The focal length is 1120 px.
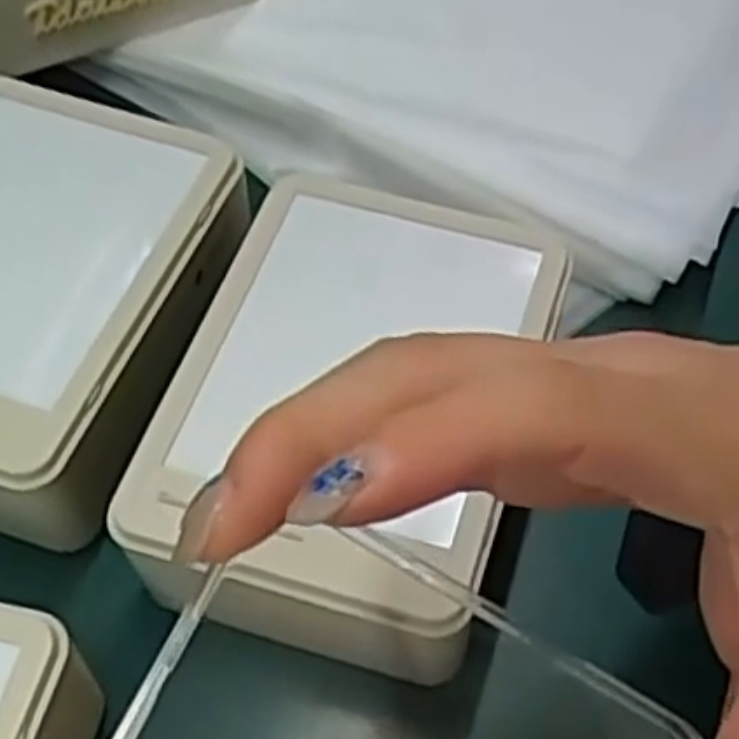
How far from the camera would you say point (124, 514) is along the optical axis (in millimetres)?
309

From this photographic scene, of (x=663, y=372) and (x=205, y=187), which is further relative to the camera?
(x=205, y=187)

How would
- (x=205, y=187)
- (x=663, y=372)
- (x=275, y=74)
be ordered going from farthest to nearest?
(x=275, y=74)
(x=205, y=187)
(x=663, y=372)

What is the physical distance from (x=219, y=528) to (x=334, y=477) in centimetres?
3.1

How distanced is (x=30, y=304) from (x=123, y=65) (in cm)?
32.3

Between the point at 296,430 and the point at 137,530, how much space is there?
134 millimetres

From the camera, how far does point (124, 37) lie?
457mm

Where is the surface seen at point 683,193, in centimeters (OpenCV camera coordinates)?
(11.6, -6.5, 40.6)

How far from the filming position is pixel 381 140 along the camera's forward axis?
16.65 inches

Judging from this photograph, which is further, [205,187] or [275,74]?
[275,74]

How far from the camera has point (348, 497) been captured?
15.9 cm

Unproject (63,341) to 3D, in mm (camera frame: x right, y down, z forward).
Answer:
(-205, -19, 769)

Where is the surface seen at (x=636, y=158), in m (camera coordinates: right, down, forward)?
(0.102, -0.080, 0.421)

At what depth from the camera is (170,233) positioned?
362 mm

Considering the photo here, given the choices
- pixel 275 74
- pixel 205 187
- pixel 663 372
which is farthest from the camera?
pixel 275 74

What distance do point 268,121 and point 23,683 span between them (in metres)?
0.244

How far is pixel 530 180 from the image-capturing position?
411 mm

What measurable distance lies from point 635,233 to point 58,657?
24.0 cm

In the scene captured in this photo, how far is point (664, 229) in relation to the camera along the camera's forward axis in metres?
0.400

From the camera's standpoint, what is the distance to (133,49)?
0.460 metres

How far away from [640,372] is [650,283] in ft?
0.691

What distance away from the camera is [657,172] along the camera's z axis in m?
0.413
